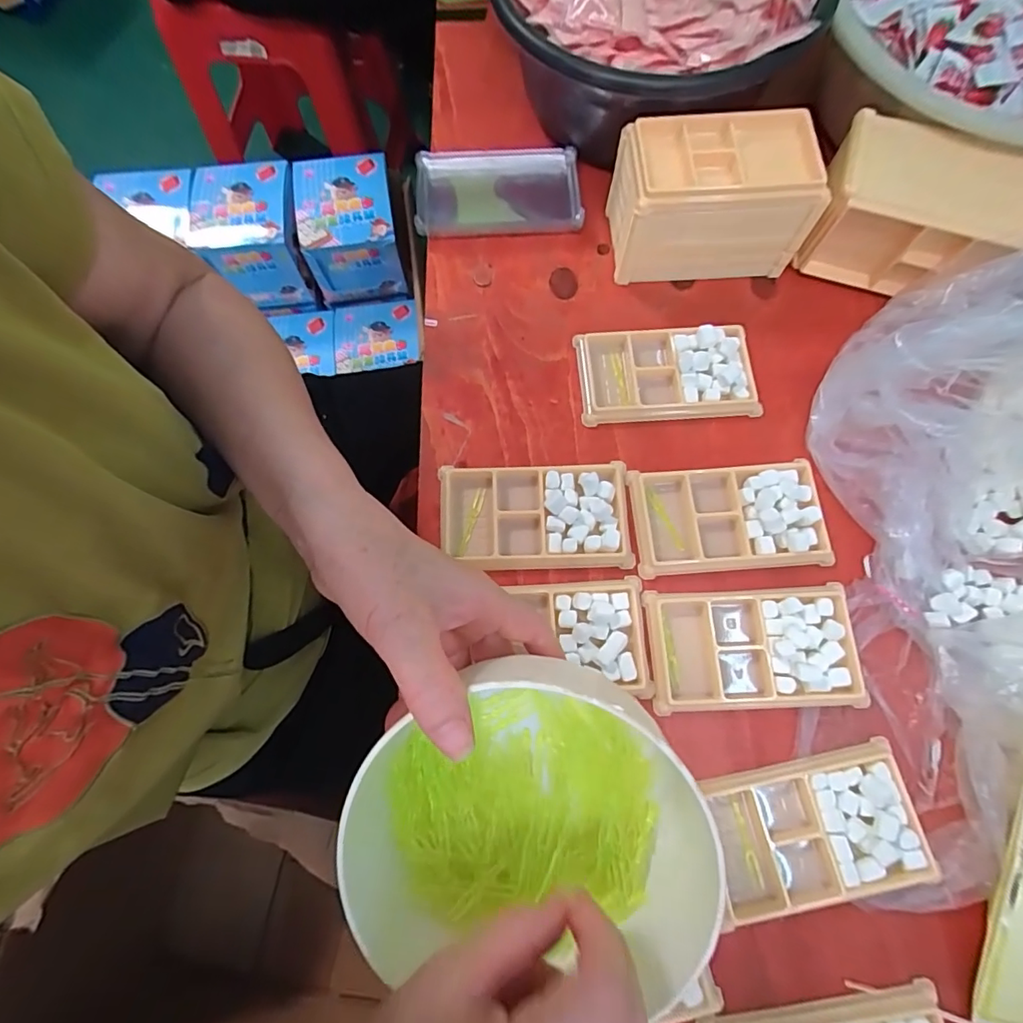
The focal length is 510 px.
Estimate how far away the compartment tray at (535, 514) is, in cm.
37.0
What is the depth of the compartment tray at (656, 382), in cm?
39.8
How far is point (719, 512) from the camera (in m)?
0.36
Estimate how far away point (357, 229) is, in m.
0.77
